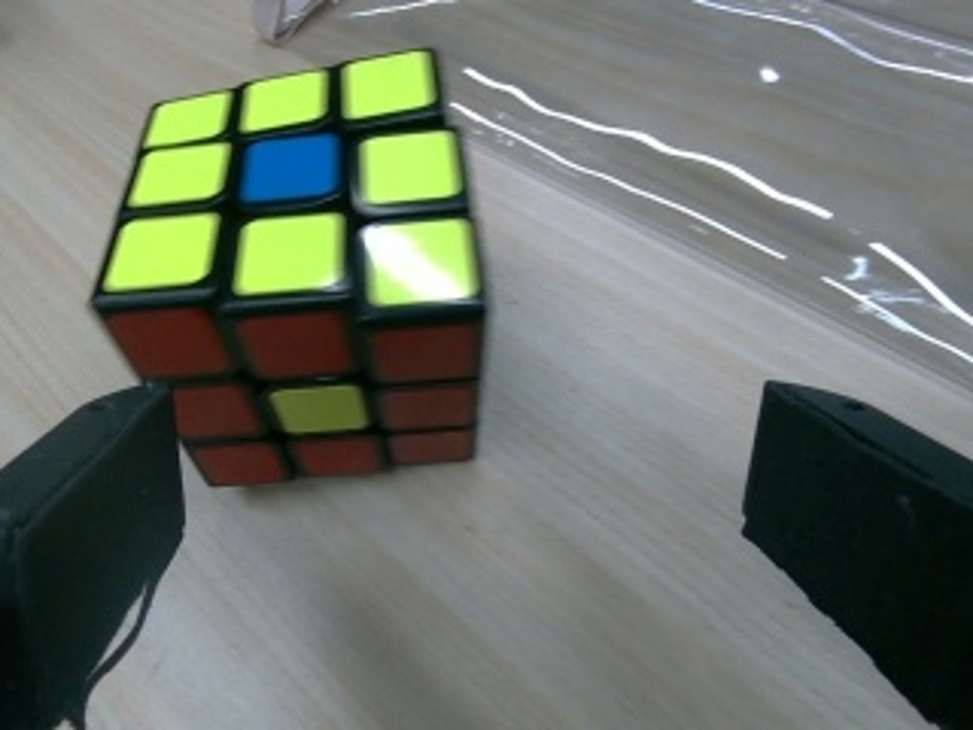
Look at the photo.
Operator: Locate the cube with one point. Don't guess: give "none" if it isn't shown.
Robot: x=296, y=257
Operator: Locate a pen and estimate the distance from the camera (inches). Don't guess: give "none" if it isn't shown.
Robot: none
